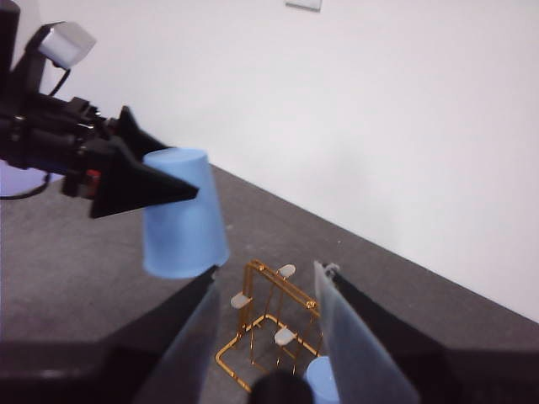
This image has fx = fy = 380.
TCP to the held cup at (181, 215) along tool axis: 21.5 cm.
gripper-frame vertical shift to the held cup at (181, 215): 6.6 cm down.
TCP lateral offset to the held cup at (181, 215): 8.7 cm left.
